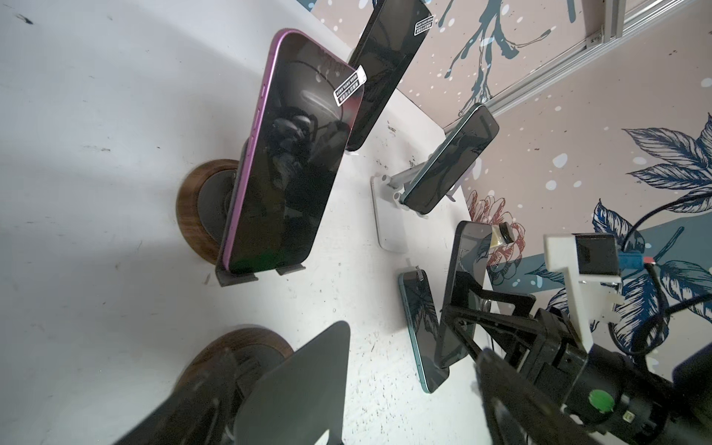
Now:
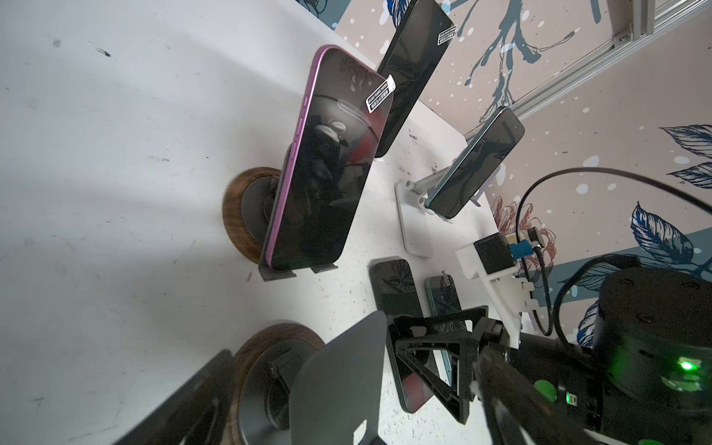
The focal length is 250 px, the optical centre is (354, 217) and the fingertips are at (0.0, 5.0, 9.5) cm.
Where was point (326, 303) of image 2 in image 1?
[294, 304]
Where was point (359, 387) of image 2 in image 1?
[324, 397]
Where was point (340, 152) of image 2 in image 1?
[305, 147]
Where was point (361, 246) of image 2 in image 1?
[333, 243]
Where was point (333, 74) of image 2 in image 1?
[296, 62]
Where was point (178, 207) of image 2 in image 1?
[121, 204]
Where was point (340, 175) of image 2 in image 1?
[305, 172]
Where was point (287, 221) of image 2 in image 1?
[247, 221]
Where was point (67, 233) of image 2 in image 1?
out of view
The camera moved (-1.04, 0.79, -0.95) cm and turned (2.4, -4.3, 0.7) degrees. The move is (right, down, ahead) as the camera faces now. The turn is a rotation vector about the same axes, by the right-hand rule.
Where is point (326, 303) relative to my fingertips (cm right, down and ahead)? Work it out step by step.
Same point in image 1: (294, 304)
Lens distortion: small
Without the rotation = (294, 304) rotated by (-2.4, 4.3, -0.7) degrees = (314, 315)
Disparity in x = 314 − 326 = -12 px
Pixels from centre = 314 − 354 = -40 px
Depth = (focal length × move right − pixels from centre × move ahead) / disparity = (250 × (-1.04) − (-40) × (-0.95)) / (-12) = (-260 − 38) / (-12) = -298 / (-12) = 24.8 cm
Right of the camera ≈ -2.7 cm
Down from the camera ≈ 8.0 cm
From the fingertips = (right, down, depth) − fingertips = (-2.7, 8.0, 24.8) − (0.0, 5.0, 9.5) = (-2.7, 3.0, 15.3) cm
Would closing now pinch that exact spot? no
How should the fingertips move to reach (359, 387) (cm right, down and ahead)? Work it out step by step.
Same point in image 1: (324, 397)
Lens distortion: small
Without the rotation = (324, 397) rotated by (-2.4, 4.3, -0.7) degrees = (345, 413)
Disparity in y = 413 − 387 = 26 px
Pixels from centre = 413 − 217 = 196 px
Depth = (focal length × move down − pixels from centre × move ahead) / disparity = (250 × 0.79 − 196 × (-0.95)) / 26 = (197.5 − (-186.2)) / 26 = 383.7 / 26 = 14.8 cm
Right of the camera ≈ 0.3 cm
Down from the camera ≈ 9.4 cm
From the fingertips = (right, down, depth) − fingertips = (0.3, 9.4, 14.8) − (0.0, 5.0, 9.5) = (0.3, 4.4, 5.3) cm
Would closing now pinch that exact spot? no
